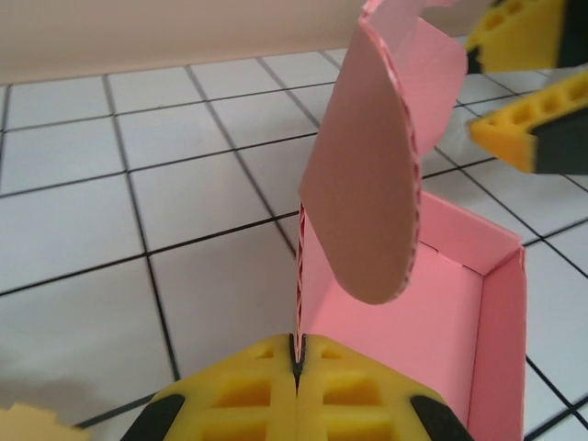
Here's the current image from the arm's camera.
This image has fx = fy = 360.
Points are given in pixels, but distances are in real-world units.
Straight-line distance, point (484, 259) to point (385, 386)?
20.8 cm
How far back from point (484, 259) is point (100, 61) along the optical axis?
21.3 cm
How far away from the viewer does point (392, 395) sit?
6.4 cm
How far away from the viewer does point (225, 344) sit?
21.8 cm
